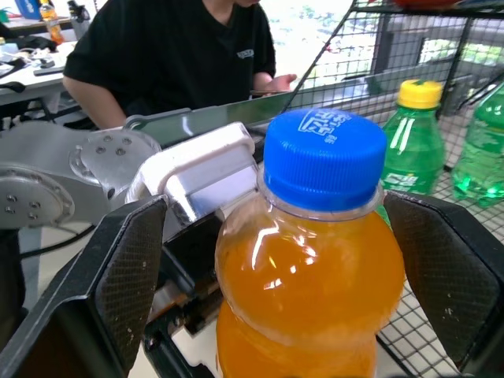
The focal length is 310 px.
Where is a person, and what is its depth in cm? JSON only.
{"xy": [174, 47], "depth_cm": 77.6}
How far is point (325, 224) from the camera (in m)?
0.072
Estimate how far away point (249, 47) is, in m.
0.867
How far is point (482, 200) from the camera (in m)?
0.361
